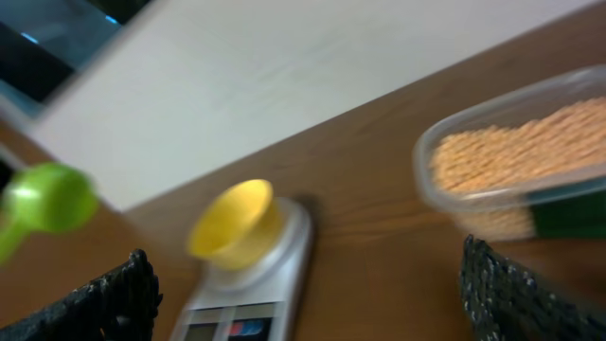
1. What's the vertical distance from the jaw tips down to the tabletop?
The drop is 18.0 cm.
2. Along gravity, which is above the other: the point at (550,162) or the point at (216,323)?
It's the point at (550,162).
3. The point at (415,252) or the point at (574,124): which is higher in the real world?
It's the point at (574,124).
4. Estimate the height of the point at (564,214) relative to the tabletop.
Its height is 3.2 cm.
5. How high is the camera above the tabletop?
The camera is at 24.7 cm.
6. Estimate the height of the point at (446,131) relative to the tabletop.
It's 6.9 cm up.
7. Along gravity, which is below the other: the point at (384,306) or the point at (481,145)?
The point at (384,306) is lower.
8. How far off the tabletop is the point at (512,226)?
Its height is 2.7 cm.
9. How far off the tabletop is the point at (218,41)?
Its height is 24.7 cm.
